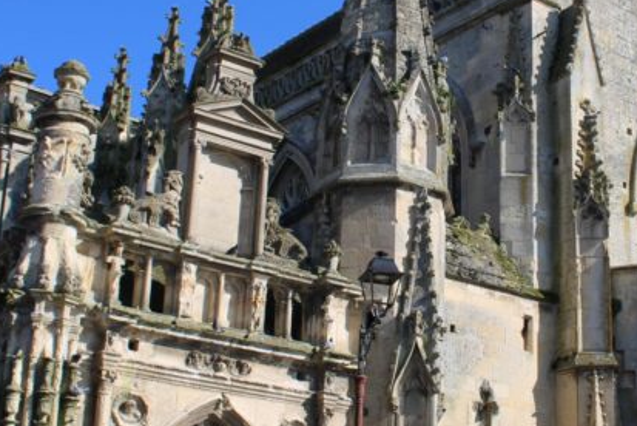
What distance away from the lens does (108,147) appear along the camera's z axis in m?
19.7

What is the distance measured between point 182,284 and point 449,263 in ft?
13.7

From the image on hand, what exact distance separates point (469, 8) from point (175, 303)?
27.3 ft

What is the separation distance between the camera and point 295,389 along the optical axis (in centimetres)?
1423

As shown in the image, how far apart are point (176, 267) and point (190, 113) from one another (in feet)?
10.4

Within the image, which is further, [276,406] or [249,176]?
[249,176]

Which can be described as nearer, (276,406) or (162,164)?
(276,406)

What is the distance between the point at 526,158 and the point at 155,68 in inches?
238

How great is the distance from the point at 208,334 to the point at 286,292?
1.17 m

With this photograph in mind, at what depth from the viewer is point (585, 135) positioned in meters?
18.4

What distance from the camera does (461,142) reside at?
19588 mm

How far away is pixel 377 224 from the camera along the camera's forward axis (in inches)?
621

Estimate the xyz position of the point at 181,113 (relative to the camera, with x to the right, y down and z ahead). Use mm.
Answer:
(-1612, -1173, 17087)

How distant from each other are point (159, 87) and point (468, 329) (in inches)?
244

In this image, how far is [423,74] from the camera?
16.5 meters

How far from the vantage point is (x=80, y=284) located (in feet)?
43.6

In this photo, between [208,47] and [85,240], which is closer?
[85,240]

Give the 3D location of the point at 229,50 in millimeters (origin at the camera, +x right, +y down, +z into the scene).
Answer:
(-1138, -2075, 18439)

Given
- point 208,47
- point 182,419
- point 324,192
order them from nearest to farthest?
1. point 182,419
2. point 324,192
3. point 208,47

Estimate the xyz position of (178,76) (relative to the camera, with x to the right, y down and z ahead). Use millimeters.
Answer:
(-1989, -1941, 20605)

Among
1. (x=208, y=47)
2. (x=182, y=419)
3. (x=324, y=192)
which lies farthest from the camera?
(x=208, y=47)

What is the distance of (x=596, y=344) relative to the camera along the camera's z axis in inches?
694

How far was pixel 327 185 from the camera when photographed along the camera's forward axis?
52.9ft
